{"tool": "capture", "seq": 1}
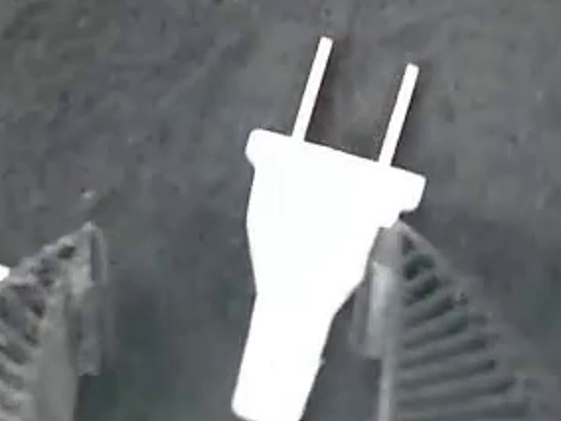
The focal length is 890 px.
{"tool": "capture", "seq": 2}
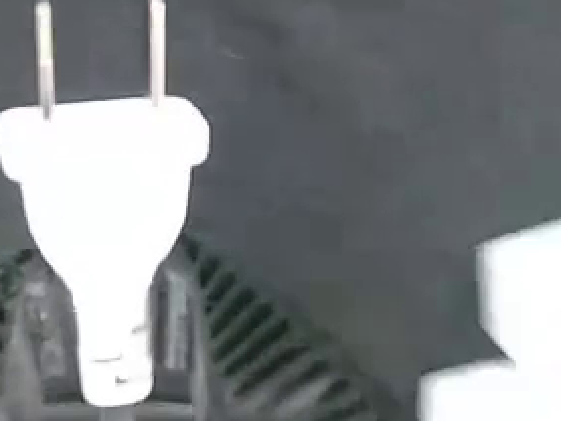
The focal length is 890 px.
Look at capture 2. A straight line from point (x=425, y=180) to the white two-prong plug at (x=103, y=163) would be 123 mm long.
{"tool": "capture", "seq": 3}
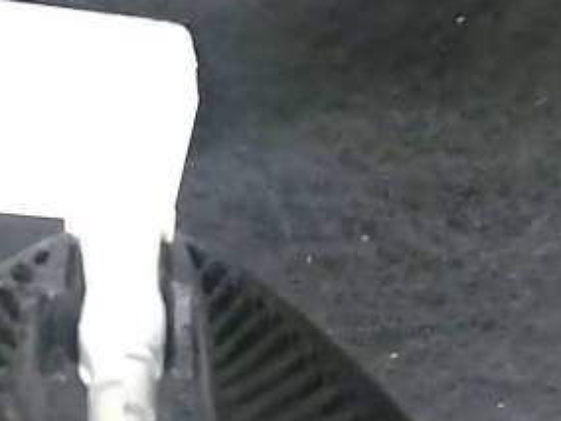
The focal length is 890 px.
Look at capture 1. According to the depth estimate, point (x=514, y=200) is 132 mm from the camera.
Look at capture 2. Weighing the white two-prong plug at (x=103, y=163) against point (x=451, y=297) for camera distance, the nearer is the white two-prong plug at (x=103, y=163).
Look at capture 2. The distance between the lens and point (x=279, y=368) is 102 mm.
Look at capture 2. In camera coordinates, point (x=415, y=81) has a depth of 211 mm.
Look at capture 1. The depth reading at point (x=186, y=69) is 129 mm.
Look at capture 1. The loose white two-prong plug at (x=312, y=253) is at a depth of 129 mm.
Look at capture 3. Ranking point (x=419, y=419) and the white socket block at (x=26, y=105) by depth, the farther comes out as point (x=419, y=419).
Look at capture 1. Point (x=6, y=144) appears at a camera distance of 131 mm.
